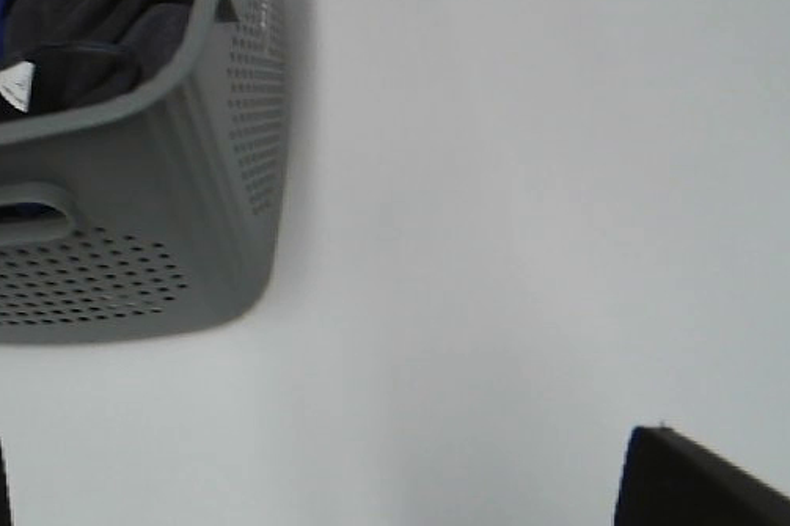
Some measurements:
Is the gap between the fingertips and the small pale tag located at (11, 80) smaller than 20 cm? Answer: Nope
